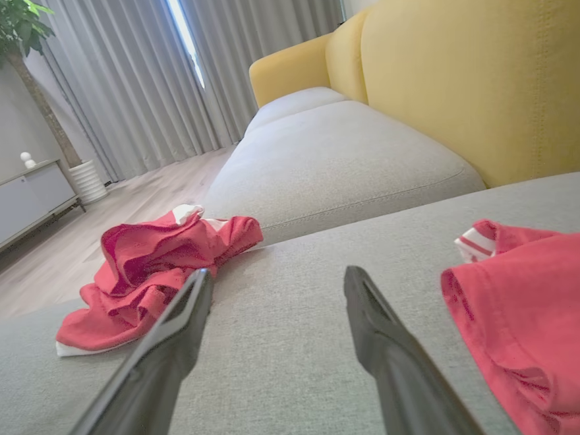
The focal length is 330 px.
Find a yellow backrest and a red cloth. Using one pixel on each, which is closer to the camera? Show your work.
Yellow backrest: pixel (538, 75), depth ≈ 40.0 cm
Red cloth: pixel (157, 250), depth ≈ 30.3 cm
Compare the depths: 30.3 < 40.0
Answer: red cloth
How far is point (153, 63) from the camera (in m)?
3.187
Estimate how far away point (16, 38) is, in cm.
250.6
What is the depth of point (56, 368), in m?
0.289
